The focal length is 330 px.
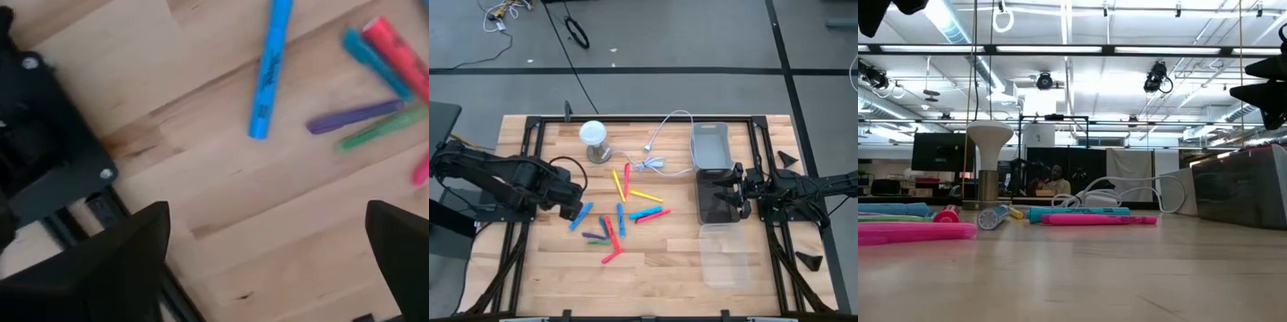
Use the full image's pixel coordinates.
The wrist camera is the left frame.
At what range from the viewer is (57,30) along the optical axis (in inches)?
11.00

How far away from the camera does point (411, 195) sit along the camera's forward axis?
12.19 inches

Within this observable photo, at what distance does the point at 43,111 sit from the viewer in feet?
0.923

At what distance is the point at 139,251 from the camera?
0.083m

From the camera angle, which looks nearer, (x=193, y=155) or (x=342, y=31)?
(x=342, y=31)

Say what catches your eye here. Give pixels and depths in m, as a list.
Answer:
- blue marker (269, 63): 0.263 m

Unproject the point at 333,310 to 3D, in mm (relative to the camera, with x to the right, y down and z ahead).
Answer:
(139, 174, 366)

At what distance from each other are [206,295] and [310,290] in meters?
0.117

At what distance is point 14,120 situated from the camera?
275 mm

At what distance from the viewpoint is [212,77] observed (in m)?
0.284

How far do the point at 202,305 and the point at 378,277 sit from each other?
20.2 cm

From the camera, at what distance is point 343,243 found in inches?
13.14

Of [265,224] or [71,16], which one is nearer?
[71,16]

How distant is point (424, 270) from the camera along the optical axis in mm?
75

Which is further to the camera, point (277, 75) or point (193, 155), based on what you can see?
point (193, 155)

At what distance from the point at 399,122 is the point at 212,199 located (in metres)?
0.191

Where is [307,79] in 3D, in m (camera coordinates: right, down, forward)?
(0.082, -0.071, 0.279)

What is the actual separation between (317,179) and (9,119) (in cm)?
27.3
